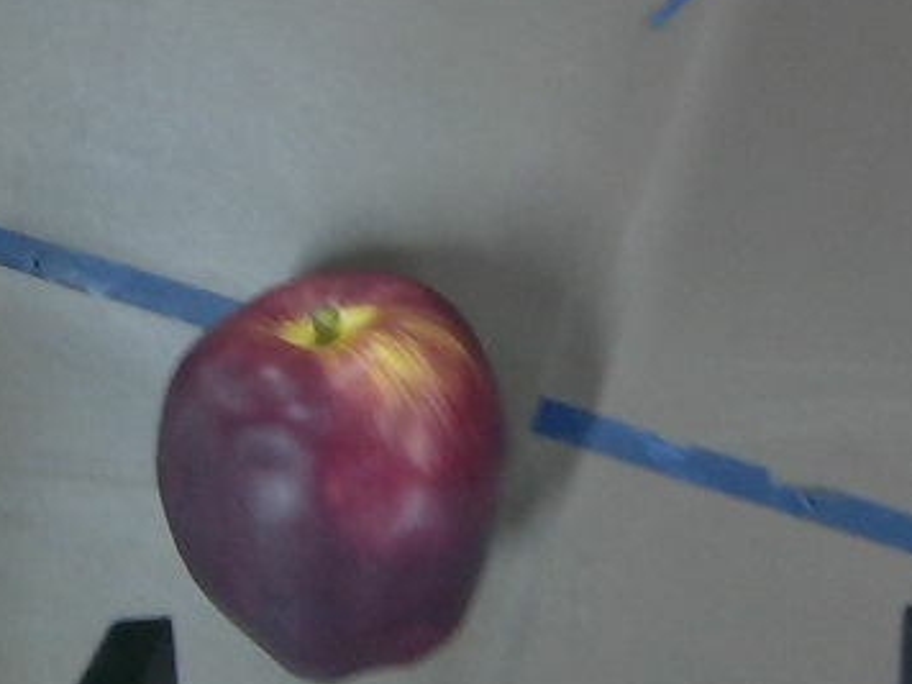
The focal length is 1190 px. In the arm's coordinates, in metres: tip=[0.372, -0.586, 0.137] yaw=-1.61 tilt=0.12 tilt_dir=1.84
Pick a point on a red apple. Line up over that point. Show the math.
Red apple: pixel (331, 441)
Where the gripper would land: (553, 364)
Offset right in the picture ≈ -0.043 m
Offset up in the picture ≈ 0.000 m
Picture right, in the arm's axes = (cos(yaw), sin(yaw)) = (cos(-1.61), sin(-1.61)) = (-0.039, -0.999)
Picture up, in the arm's axes = (-sin(yaw), cos(yaw)) = (0.999, -0.039)
Move = offset right × picture right + offset up × picture up = -0.043 × (-0.039, -0.999) + 0.000 × (0.999, -0.039) = (0.002, 0.043) m
Target = tip + move = (0.372, -0.586) + (0.002, 0.043) = (0.374, -0.543) m
Length of the move = √(0.002² + 0.043²) = 0.043 m
Lined up to begin with (within 0.02 m)? 0.043 ≥ 0.02, so no
